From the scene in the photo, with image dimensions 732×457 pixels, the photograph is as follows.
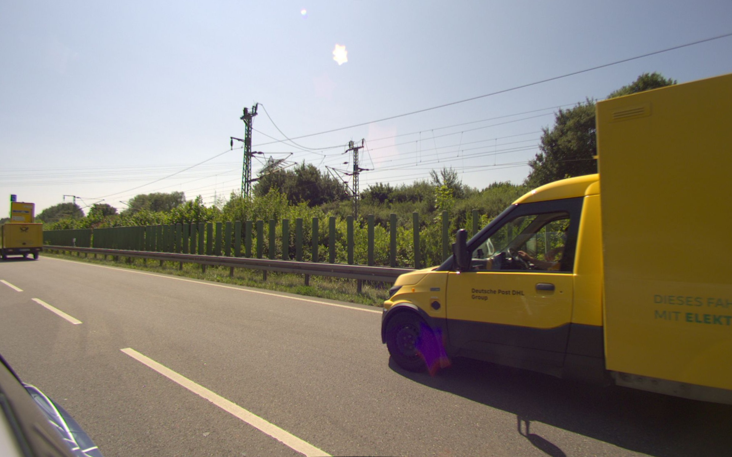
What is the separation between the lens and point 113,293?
999 cm

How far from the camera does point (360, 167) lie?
130ft

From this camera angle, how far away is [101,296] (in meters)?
9.55

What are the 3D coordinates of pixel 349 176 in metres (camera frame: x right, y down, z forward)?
(-1.18, -5.19, 39.60)

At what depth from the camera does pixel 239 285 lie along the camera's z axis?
11.4m

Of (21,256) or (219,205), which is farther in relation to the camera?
(21,256)

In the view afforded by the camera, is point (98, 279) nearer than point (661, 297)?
No

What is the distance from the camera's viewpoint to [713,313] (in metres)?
2.50

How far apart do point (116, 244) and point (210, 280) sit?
40.7 ft

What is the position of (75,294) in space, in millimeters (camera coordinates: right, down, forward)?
(-7253, 1673, 9692)

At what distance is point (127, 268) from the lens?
17.8m

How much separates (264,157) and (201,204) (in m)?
8.09

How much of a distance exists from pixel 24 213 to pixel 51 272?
47.0 meters

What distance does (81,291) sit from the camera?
10.3m

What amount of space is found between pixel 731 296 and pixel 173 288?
11510 mm

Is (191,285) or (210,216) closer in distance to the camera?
(191,285)

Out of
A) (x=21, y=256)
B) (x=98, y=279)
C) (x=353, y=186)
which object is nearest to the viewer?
(x=98, y=279)

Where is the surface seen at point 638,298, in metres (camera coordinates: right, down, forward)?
(2.02, 0.51, 2.76)

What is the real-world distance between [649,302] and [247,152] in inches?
1171

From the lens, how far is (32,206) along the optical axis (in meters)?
51.3

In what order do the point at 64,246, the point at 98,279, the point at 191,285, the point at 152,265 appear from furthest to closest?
the point at 64,246, the point at 152,265, the point at 98,279, the point at 191,285

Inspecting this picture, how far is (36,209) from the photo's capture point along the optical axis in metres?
51.6

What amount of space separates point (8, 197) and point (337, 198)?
143 ft
